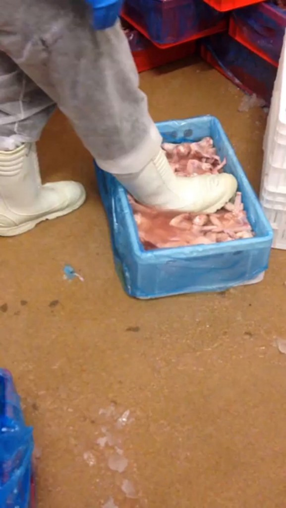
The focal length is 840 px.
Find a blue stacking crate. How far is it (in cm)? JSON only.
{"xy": [194, 257], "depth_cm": 222.0}
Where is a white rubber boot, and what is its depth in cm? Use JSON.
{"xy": [179, 188], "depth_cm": 235.2}
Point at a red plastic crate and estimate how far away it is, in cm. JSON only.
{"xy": [240, 65], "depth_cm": 295.6}
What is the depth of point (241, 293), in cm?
235.9
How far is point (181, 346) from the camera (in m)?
2.247
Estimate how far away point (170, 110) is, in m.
2.912
